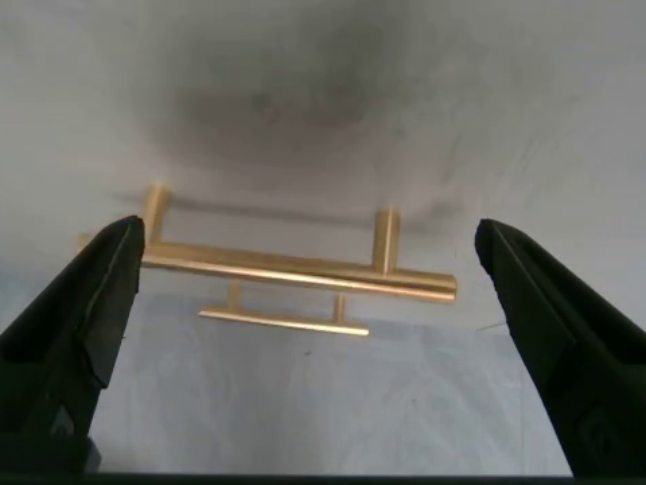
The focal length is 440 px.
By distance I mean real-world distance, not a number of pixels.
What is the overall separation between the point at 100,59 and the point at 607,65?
4.95 inches

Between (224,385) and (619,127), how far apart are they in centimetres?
50.2

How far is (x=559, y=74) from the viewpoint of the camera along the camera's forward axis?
11.0 centimetres

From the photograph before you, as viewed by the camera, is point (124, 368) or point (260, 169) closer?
point (260, 169)

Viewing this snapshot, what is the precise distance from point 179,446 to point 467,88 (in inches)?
21.00

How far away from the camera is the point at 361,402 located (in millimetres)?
531

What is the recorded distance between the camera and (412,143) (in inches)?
5.54

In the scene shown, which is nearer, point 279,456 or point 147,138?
point 147,138

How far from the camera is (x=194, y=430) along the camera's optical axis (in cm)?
52.1

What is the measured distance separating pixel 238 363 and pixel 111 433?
0.178 meters

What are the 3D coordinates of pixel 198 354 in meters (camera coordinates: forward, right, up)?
(0.547, -0.158, -0.142)

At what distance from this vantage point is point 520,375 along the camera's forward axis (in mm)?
542

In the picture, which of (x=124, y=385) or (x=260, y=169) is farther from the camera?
(x=124, y=385)

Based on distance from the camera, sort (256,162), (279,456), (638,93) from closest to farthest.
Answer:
(638,93), (256,162), (279,456)

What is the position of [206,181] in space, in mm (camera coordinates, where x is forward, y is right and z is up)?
(178, -48, 25)

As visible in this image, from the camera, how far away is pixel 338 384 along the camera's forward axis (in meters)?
0.537

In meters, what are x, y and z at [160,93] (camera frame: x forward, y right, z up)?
(0.125, -0.047, 0.044)

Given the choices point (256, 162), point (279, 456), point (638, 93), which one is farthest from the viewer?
point (279, 456)

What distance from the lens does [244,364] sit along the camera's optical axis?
544 mm

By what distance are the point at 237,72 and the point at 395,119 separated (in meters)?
0.046

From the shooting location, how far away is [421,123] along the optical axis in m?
0.131

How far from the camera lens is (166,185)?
0.602 ft

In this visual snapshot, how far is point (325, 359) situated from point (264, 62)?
18.63 inches
